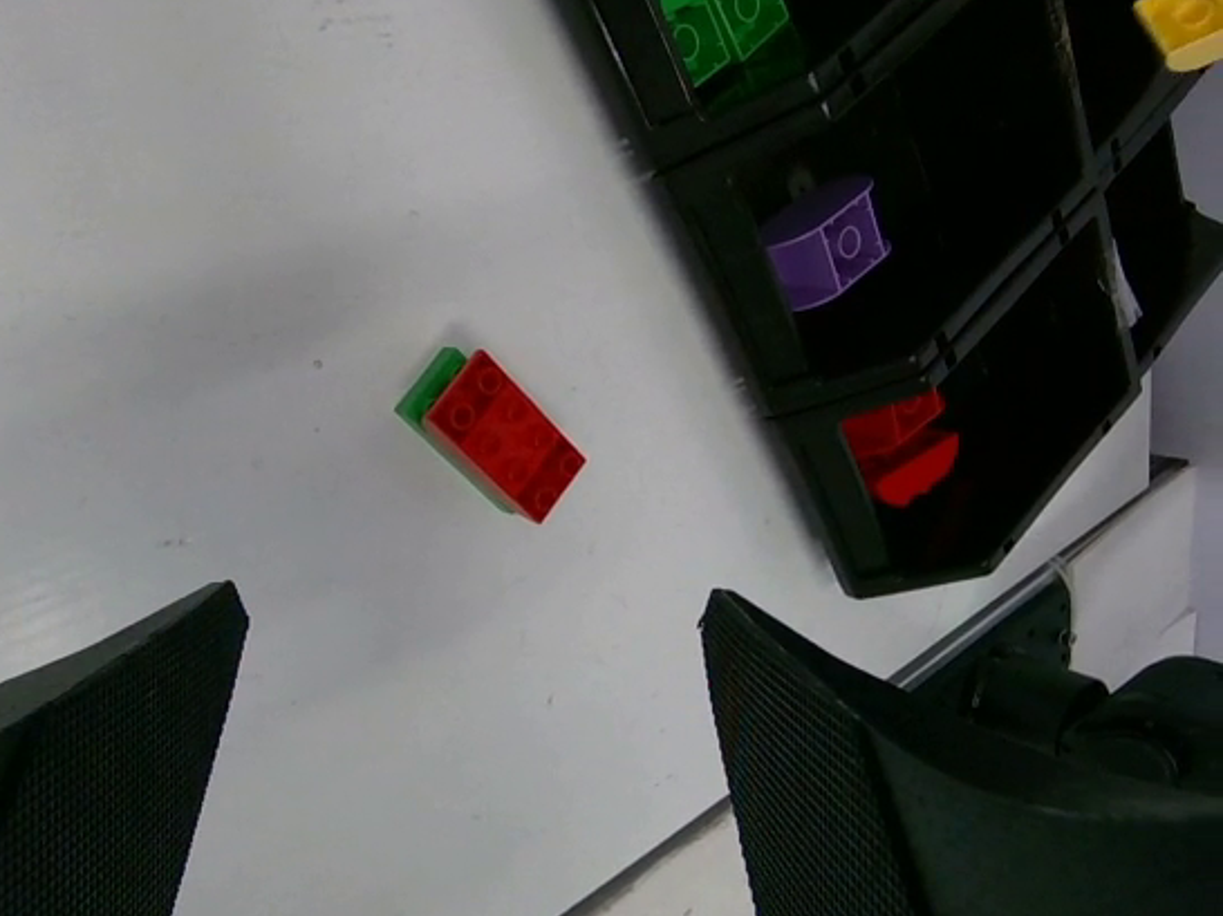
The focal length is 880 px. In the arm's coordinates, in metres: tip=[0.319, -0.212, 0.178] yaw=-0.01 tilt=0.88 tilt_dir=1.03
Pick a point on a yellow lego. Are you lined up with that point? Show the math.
Yellow lego: pixel (1174, 3)
Going straight down, the gripper lands at: (220, 480)
Gap right in the image: about 0.231 m
Gap up in the image: about 0.144 m
Image right, in the arm's axes = (cos(yaw), sin(yaw)) = (cos(-0.01), sin(-0.01)) = (1.000, -0.010)
Image up, in the arm's axes = (-sin(yaw), cos(yaw)) = (0.010, 1.000)
Move = gap right * image right + gap up * image up = 0.231 * (1.000, -0.010) + 0.144 * (0.010, 1.000) = (0.232, 0.142) m
Target = tip + move = (0.319, -0.212) + (0.232, 0.142) = (0.551, -0.070) m
Distance to move = sqrt(0.232^2 + 0.142^2) = 0.272 m
Lined up (within 0.02 m)? 0.272 >= 0.02, so no
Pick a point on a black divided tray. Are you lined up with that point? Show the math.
Black divided tray: pixel (1002, 97)
Going straight down, the gripper lands at: (220, 480)
Gap right in the image: about 0.332 m
Gap up in the image: about 0.161 m
Image right, in the arm's axes = (cos(yaw), sin(yaw)) = (cos(-0.01), sin(-0.01)) = (1.000, -0.010)
Image up, in the arm's axes = (-sin(yaw), cos(yaw)) = (0.010, 1.000)
Move = gap right * image right + gap up * image up = 0.332 * (1.000, -0.010) + 0.161 * (0.010, 1.000) = (0.334, 0.158) m
Target = tip + move = (0.319, -0.212) + (0.334, 0.158) = (0.653, -0.054) m
Distance to move = sqrt(0.334^2 + 0.158^2) = 0.369 m
Lined up (within 0.02 m)? 0.369 >= 0.02, so no
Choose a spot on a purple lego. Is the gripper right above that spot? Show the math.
Purple lego: pixel (823, 242)
Going straight down, the gripper lands at: (220, 480)
Gap right in the image: about 0.234 m
Gap up in the image: about 0.091 m
Image right, in the arm's axes = (cos(yaw), sin(yaw)) = (cos(-0.01), sin(-0.01)) = (1.000, -0.010)
Image up, in the arm's axes = (-sin(yaw), cos(yaw)) = (0.010, 1.000)
Move = gap right * image right + gap up * image up = 0.234 * (1.000, -0.010) + 0.091 * (0.010, 1.000) = (0.235, 0.089) m
Target = tip + move = (0.319, -0.212) + (0.235, 0.089) = (0.554, -0.123) m
Distance to move = sqrt(0.235^2 + 0.089^2) = 0.251 m
Lined up (within 0.02 m)? 0.251 >= 0.02, so no
